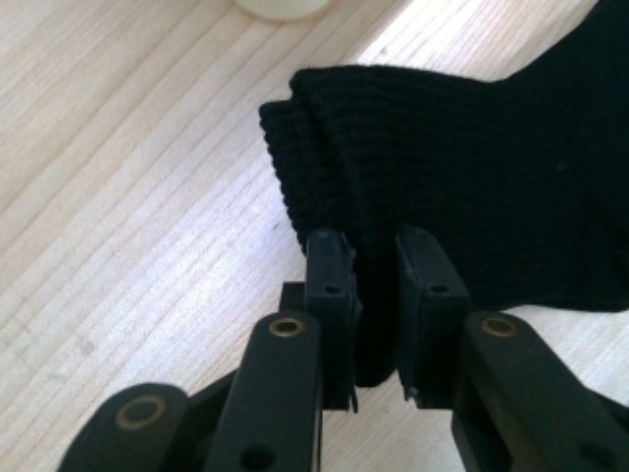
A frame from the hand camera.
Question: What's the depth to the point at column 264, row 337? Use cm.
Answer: approx. 7 cm

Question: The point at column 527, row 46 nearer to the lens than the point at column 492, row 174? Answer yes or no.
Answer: no

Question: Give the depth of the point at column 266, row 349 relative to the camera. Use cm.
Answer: approx. 7 cm

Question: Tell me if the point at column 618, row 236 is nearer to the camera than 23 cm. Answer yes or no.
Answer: yes

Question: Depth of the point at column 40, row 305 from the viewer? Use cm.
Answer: approx. 16 cm

